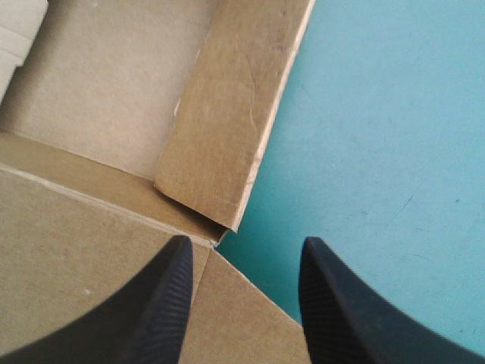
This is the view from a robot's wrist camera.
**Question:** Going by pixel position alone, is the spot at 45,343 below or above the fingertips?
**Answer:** Below

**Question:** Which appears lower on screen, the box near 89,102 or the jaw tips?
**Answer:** The jaw tips

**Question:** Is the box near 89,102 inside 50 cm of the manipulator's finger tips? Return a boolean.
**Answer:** True

